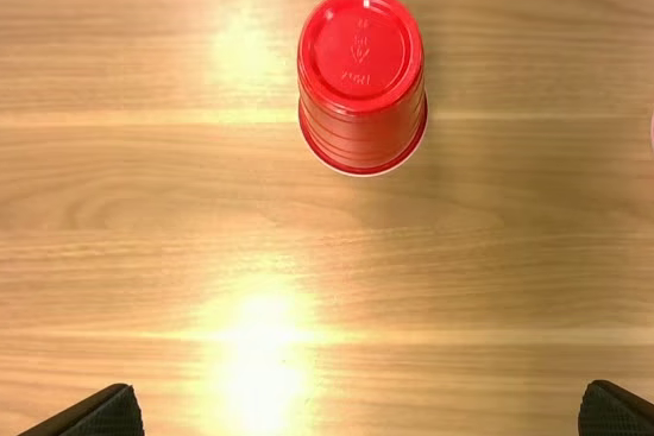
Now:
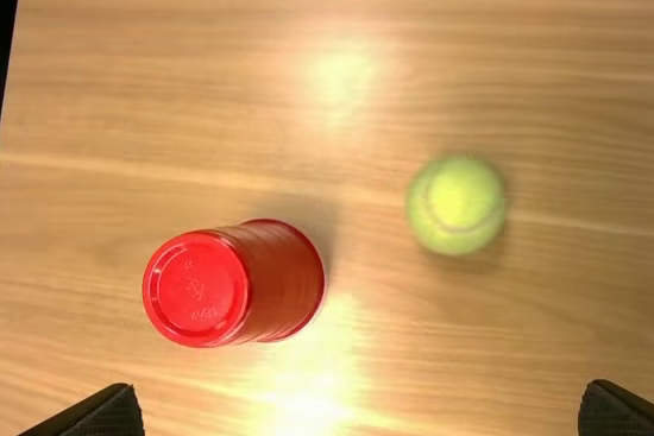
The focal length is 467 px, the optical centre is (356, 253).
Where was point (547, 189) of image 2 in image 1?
[438, 85]
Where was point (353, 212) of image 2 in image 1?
[254, 133]
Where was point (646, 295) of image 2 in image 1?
[541, 174]
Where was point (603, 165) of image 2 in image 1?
[487, 56]
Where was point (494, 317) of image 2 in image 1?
[405, 216]
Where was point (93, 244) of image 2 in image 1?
out of view
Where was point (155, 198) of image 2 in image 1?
[41, 148]
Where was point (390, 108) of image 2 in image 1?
[275, 23]
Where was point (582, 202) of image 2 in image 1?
[472, 94]
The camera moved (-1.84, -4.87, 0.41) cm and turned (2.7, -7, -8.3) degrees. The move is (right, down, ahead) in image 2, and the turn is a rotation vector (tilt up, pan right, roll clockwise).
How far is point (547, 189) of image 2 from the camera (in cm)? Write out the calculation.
Same point in image 1: (438, 85)
Lens distortion: small
Without the rotation = (438, 85) rotated by (-2.7, 7, 8.3) degrees = (519, 122)
Parallax in y = 122 - 189 = -67 px
Pixels from centre = 122 - 253 = -131 px
Depth = (focal length * move down - pixels from centre * move ahead) / parallax = (467 * (-4.87) - (-131) * 0.41) / (-67) = (-2274.29 - (-53.71)) / (-67) = -2220.58 / (-67) = 33.1 cm
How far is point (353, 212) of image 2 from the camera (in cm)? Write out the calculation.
Same point in image 1: (254, 133)
Lens distortion: small
Without the rotation = (254, 133) rotated by (-2.7, 7, 8.3) degrees = (329, 149)
Parallax in y = 149 - 212 = -63 px
Pixels from centre = 149 - 253 = -104 px
Depth = (focal length * move down - pixels from centre * move ahead) / parallax = (467 * (-4.87) - (-104) * 0.41) / (-63) = (-2274.29 - (-42.64)) / (-63) = -2231.65 / (-63) = 35.4 cm
